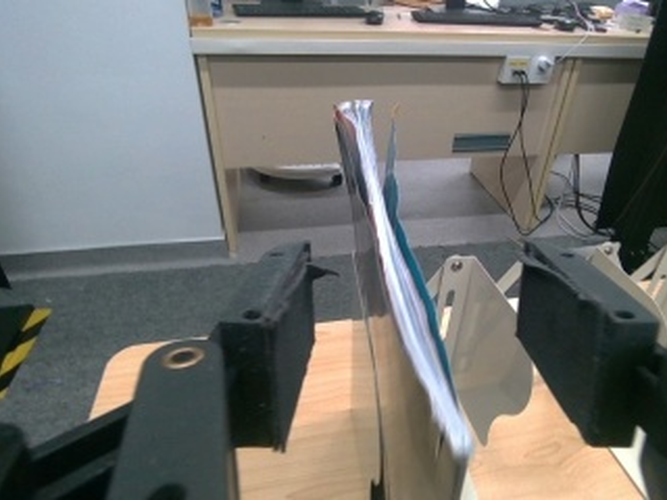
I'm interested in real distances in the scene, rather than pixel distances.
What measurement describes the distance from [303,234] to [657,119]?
4.128 feet

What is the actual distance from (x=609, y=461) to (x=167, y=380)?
16.50 inches

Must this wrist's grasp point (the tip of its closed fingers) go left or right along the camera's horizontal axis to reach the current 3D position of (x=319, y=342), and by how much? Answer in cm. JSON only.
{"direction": "left", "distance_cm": 3.3}

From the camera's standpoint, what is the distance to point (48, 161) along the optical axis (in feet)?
4.600

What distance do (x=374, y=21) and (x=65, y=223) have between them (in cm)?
118.2

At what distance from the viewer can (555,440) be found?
373mm

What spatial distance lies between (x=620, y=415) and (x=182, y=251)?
5.483 ft

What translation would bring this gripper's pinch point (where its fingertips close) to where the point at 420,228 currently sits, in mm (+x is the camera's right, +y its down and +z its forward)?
(333, -91, 1703)

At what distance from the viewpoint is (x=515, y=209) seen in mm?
1822

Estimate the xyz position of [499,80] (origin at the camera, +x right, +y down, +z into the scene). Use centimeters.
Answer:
(54.3, -55.6, 143.4)

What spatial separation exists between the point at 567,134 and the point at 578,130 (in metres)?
0.043

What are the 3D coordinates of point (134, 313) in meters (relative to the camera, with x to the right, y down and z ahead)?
(-0.604, 0.194, 1.434)

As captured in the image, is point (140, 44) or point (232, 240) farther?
point (232, 240)

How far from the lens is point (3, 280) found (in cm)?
134.3

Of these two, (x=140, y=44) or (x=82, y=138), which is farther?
(x=82, y=138)

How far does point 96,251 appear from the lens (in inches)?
62.77

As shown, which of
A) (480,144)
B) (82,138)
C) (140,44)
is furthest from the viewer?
(480,144)

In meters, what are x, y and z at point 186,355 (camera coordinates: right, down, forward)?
(-0.021, 0.015, 0.067)

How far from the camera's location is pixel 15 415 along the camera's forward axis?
114.6cm

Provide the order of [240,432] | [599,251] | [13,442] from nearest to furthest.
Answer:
[13,442] < [240,432] < [599,251]

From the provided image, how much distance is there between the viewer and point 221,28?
128.0 cm

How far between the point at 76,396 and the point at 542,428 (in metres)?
1.171

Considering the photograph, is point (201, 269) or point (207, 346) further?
point (201, 269)

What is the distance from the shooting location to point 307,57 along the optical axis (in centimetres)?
132.5

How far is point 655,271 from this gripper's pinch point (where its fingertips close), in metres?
0.378

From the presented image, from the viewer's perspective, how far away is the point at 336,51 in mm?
1308

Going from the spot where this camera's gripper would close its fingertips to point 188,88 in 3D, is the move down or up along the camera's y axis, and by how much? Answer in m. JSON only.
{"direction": "up", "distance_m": 0.463}
